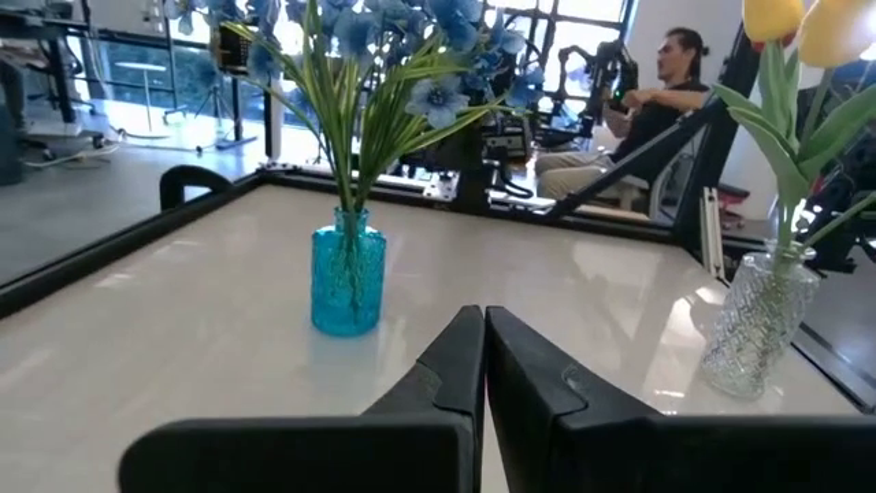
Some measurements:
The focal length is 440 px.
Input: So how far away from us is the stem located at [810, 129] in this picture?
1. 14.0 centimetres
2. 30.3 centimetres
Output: 2
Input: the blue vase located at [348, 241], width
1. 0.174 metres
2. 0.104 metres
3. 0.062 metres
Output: 3
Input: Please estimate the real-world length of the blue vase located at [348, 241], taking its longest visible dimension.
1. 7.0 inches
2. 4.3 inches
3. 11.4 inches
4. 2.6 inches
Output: 2
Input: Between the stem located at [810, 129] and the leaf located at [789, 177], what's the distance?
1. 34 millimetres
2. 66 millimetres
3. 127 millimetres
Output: 1
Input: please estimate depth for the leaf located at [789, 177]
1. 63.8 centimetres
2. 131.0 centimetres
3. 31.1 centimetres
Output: 3
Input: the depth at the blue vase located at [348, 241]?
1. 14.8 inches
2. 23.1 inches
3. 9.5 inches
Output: 1
